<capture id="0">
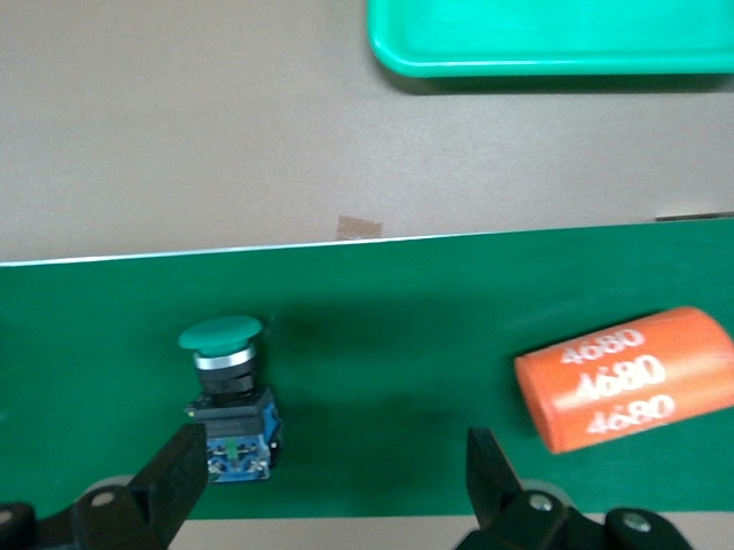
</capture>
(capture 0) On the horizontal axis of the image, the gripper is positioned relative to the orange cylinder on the left.
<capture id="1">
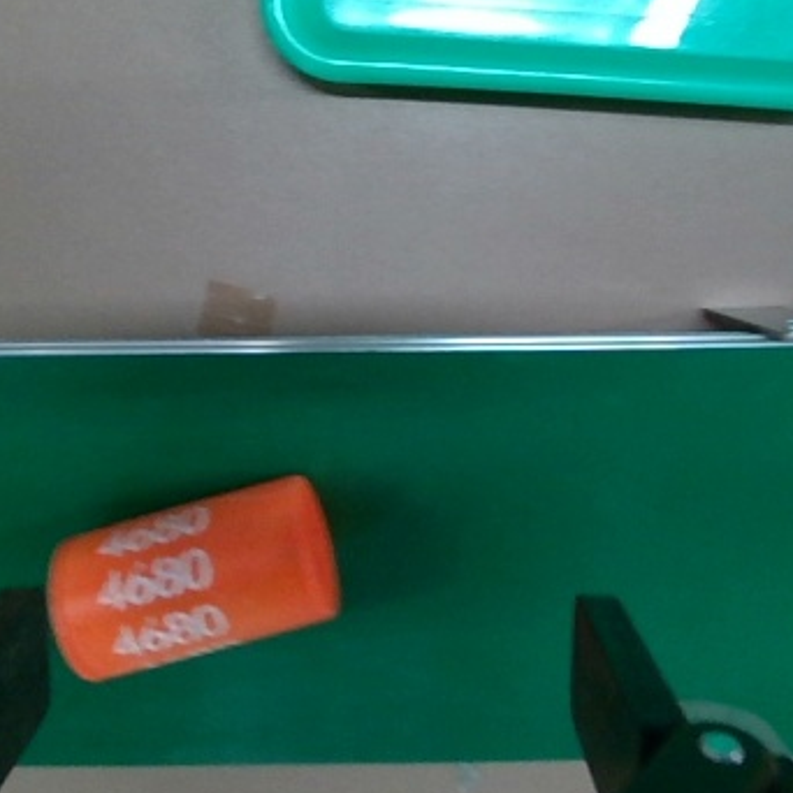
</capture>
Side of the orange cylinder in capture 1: left.
